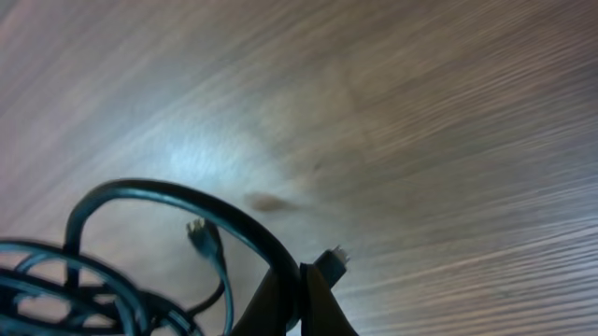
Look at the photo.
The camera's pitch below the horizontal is 68°.
